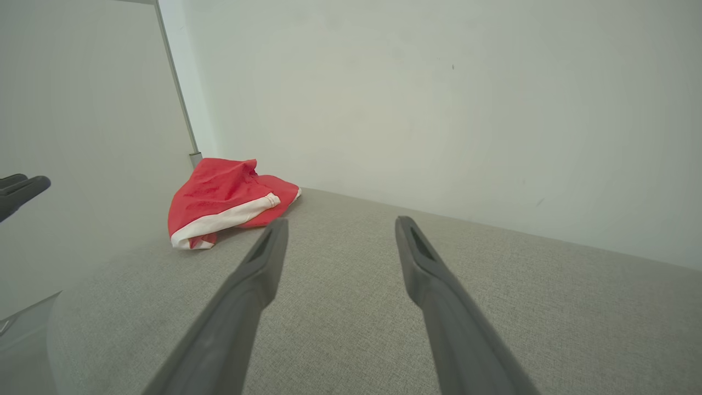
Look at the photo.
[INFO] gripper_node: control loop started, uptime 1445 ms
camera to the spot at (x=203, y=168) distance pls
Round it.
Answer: Measured from the camera, the spot at (x=203, y=168) is 19 inches away.
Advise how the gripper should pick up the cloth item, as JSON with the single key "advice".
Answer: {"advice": "Pinch a raised fold of the cloth between the fingers, close firmly, and lift slowly so it doesn't slip."}
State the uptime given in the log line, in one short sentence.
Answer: The logged uptime is 1445 ms.
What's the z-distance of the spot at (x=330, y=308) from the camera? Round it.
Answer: From where the picture was taken, the spot at (x=330, y=308) is about 11 inches away.
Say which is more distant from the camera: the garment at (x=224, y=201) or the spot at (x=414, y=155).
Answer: Looking at the garment at (x=224, y=201) and the spot at (x=414, y=155), the one further back is the spot at (x=414, y=155).
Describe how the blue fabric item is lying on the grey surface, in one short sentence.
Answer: The fabric item is actually red and white, not blue, and it lies crumpled in a heap.
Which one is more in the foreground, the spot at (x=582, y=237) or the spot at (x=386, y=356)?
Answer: Between the spot at (x=582, y=237) and the spot at (x=386, y=356), the one more in the foreground is the spot at (x=386, y=356).
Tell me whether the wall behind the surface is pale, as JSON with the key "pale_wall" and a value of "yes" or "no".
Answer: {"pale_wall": "yes"}
